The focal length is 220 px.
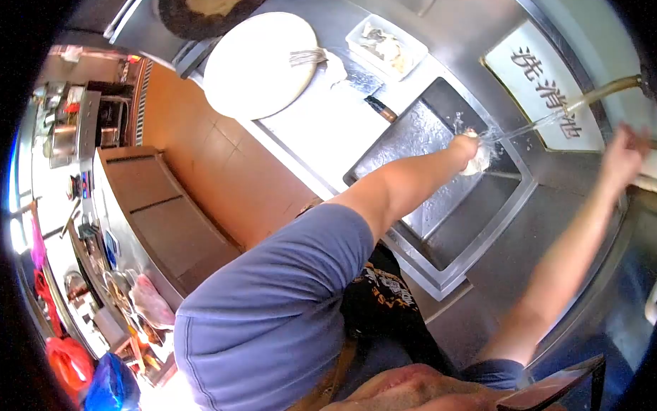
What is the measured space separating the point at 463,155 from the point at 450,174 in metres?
0.069

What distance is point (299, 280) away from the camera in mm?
167

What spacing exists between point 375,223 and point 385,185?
0.068 meters

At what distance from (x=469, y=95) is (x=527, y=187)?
36.8cm

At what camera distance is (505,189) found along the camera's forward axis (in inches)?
24.26

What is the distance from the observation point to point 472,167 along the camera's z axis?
48.1 centimetres

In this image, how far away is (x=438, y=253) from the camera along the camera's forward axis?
0.721 metres

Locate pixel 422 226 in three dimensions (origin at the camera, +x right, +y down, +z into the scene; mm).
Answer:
(401, 89, 867)

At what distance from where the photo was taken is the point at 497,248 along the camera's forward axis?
53.6 centimetres

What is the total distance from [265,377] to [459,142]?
0.511 metres

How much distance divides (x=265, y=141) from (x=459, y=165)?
523 mm

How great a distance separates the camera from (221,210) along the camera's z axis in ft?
5.251

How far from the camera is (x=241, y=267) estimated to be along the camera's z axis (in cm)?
16.0

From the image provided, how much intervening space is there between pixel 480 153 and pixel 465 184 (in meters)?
0.376

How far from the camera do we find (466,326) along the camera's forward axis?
528 mm

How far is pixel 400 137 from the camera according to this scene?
0.815 m

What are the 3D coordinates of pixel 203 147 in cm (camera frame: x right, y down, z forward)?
(-94.5, -42.8, 140.1)

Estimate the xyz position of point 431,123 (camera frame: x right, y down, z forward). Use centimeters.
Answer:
(42.0, -34.0, 77.9)
